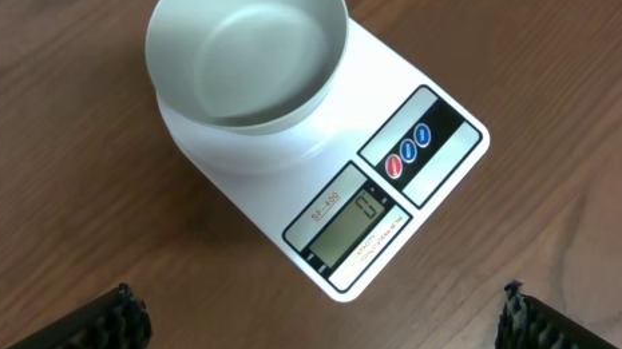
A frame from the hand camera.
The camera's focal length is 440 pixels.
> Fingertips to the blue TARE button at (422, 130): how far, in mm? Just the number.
215
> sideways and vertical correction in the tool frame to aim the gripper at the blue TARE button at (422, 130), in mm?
right: 64 / down: 36
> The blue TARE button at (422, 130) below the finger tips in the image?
no
